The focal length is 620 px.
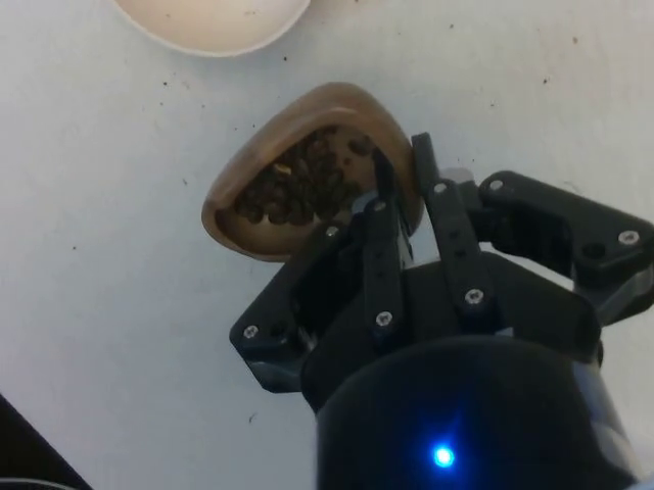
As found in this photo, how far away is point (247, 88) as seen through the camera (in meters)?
0.389

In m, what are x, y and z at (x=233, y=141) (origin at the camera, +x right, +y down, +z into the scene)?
(-0.063, -0.076, 0.413)

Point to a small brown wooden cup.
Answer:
[297,168]

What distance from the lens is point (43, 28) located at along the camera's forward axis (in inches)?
15.10

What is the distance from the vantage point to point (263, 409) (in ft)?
1.879

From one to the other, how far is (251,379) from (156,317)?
3.90 inches

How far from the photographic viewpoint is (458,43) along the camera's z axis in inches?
14.06

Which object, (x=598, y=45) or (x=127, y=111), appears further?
(x=127, y=111)

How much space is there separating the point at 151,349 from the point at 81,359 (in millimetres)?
71

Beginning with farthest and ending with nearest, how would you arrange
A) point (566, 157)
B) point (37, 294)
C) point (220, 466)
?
point (220, 466) > point (37, 294) > point (566, 157)

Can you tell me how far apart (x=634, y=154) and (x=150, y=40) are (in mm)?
302

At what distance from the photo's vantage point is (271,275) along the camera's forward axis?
47.5 centimetres

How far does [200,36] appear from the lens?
33.1cm

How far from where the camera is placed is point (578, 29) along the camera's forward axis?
0.345 m

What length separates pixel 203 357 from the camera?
54.1 centimetres

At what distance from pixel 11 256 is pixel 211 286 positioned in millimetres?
161

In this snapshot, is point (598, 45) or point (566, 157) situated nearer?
point (598, 45)

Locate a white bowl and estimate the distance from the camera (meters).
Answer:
(209, 22), 0.340 meters

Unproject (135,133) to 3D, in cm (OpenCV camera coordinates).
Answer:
(-13.0, -8.2, 41.9)
